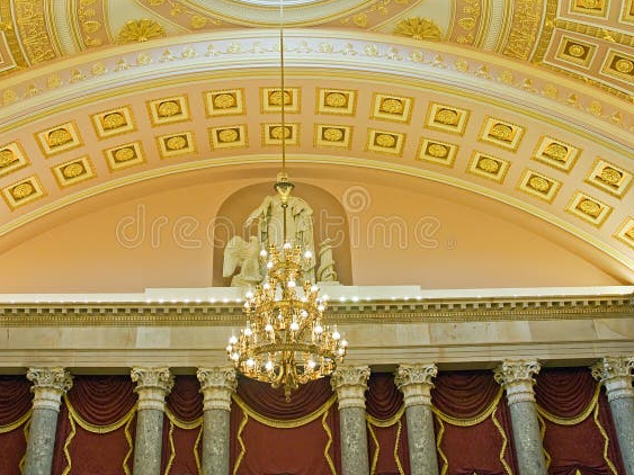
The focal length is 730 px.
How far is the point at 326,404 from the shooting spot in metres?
12.4

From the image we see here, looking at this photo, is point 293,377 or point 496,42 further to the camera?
point 496,42

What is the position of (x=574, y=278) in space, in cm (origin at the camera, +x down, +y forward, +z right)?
(73, 1331, 462)

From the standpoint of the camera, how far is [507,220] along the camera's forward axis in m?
13.9

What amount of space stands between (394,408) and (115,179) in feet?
21.5

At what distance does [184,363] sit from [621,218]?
778 centimetres

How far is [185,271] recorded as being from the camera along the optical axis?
1325cm

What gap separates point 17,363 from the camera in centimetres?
1203

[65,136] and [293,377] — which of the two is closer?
[293,377]

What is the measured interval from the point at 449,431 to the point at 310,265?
5.10 metres

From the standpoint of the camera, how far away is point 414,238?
45.1 feet

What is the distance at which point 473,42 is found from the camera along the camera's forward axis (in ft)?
37.5

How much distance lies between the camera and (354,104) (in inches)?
495

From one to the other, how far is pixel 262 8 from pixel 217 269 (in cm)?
479

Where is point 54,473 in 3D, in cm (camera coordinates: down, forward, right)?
(380, 1167, -422)

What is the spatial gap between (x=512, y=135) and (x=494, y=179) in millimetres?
1213

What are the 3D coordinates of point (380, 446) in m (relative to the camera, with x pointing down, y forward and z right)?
(3.46, 12.24, 1.04)

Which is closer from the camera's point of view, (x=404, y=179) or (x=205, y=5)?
(x=205, y=5)

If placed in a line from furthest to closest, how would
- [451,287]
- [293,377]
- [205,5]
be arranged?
[451,287], [205,5], [293,377]

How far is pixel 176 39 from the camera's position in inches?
451

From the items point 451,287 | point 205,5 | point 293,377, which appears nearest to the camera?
point 293,377

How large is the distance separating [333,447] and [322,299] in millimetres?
4763

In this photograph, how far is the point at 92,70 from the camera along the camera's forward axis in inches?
451
